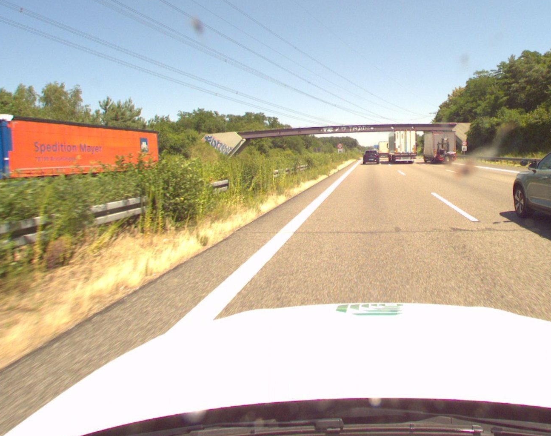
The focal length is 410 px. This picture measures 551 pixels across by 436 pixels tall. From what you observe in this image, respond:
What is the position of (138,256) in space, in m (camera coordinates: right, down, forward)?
(-1.85, 0.50, 6.66)

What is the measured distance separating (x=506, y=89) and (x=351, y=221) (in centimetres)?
5882

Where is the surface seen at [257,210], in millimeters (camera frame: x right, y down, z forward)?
(-350, -224, 10909)

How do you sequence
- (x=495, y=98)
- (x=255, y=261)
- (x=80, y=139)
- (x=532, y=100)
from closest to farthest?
(x=255, y=261) < (x=80, y=139) < (x=532, y=100) < (x=495, y=98)

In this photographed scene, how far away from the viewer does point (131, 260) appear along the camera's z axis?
21.0 feet

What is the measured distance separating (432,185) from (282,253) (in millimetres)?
12265

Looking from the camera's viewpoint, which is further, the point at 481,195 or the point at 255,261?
the point at 481,195

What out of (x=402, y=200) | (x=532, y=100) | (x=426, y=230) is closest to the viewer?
(x=426, y=230)

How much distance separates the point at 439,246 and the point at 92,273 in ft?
15.6

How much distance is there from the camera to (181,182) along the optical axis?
29.6ft

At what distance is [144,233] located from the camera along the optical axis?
7.27m

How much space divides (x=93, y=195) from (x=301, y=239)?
10.5 feet

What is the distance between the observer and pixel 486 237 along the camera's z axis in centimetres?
664

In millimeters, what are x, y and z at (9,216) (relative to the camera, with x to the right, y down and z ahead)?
(-2954, -81, 5615)

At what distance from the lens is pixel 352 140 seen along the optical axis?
61.1 metres

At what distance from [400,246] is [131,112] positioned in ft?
166

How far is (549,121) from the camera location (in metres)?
35.5

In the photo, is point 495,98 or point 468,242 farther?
point 495,98

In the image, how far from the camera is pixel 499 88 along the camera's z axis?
64831mm

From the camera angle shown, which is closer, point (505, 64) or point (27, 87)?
point (505, 64)

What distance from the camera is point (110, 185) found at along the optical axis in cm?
756

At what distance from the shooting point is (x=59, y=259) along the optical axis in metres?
6.04

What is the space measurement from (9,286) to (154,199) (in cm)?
316
